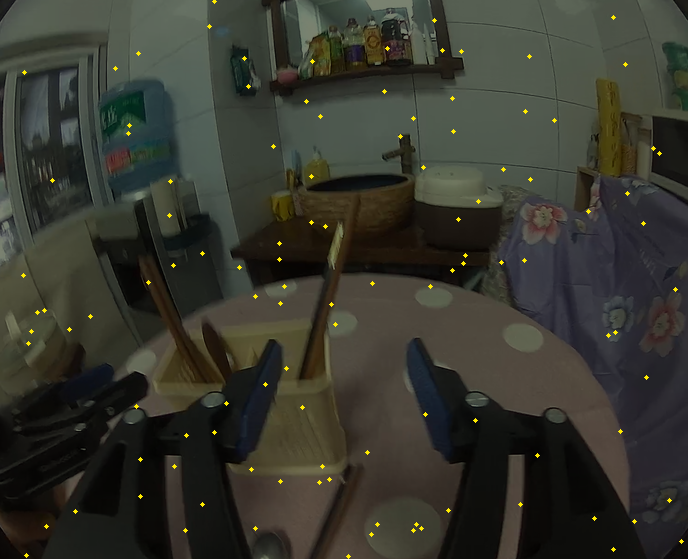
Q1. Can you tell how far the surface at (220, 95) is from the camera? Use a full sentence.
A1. In camera coordinates, the surface at (220, 95) has a depth of 28.7 inches.

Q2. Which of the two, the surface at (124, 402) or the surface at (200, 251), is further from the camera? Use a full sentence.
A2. From the camera's viewpoint, the farther of the surface at (124, 402) and the surface at (200, 251) is the surface at (200, 251).

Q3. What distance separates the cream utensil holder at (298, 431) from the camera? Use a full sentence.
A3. The cream utensil holder at (298, 431) appears at a camera distance of 8.0 inches.

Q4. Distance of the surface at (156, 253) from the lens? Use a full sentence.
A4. From the viewpoint of this photo, the surface at (156, 253) is 29.6 inches away.

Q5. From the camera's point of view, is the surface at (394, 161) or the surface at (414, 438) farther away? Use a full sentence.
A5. Given the surface at (414, 438) and the surface at (394, 161), the farther one from the lens is the surface at (394, 161).

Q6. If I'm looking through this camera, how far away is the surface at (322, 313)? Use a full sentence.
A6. Along the camera's viewing axis, the surface at (322, 313) is 8.7 inches out.

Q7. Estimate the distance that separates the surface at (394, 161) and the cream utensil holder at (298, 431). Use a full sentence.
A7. Taking depth into account, the surface at (394, 161) and the cream utensil holder at (298, 431) are 41.5 inches apart.

